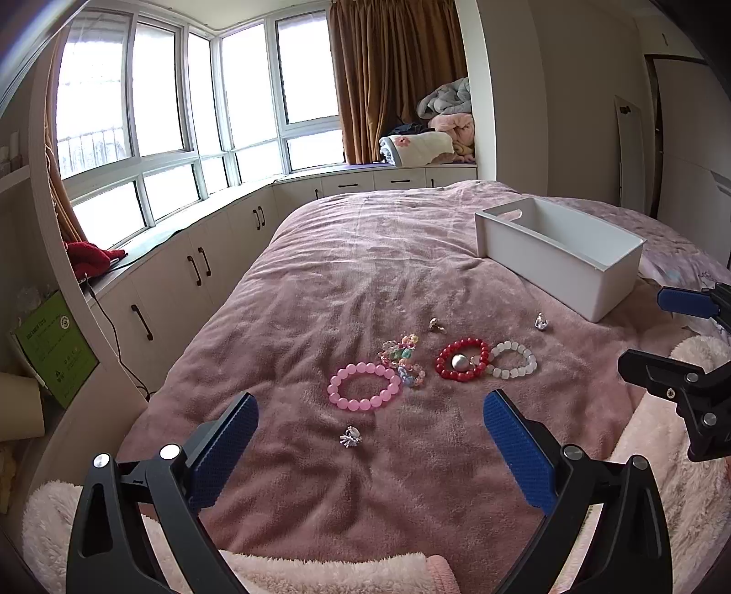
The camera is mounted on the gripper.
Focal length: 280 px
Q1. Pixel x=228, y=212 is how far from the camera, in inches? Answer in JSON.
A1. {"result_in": 47.1}

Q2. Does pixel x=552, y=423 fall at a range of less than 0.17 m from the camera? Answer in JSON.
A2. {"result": false}

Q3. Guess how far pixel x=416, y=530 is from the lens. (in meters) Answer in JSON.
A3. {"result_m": 0.172}

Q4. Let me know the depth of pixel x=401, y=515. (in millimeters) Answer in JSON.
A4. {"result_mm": 184}

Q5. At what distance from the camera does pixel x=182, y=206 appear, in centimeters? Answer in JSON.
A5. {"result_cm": 161.7}

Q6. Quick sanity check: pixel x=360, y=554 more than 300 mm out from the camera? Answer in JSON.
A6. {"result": false}

